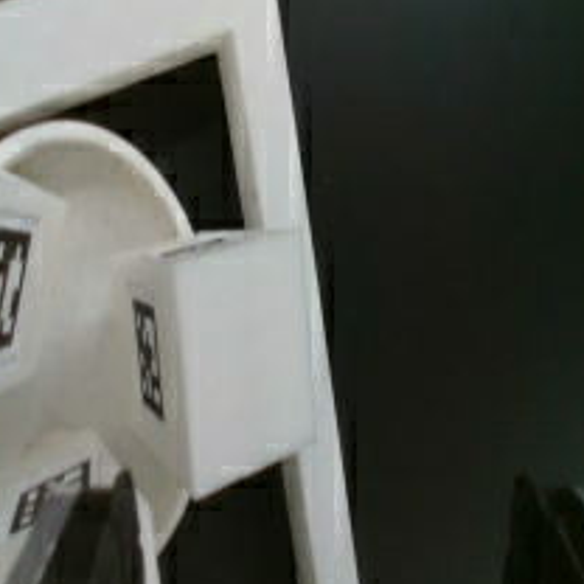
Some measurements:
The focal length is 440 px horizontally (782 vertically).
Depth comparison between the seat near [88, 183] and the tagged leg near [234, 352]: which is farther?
The seat, by depth.

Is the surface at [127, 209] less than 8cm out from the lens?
Nope.

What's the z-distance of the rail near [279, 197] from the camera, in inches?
7.3in or so.

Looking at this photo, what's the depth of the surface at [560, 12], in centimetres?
About 27.8cm from the camera.

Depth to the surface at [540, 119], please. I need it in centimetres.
Looks like 27.7cm.

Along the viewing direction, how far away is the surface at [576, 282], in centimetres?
The surface at [576, 282] sits about 29.8cm away.

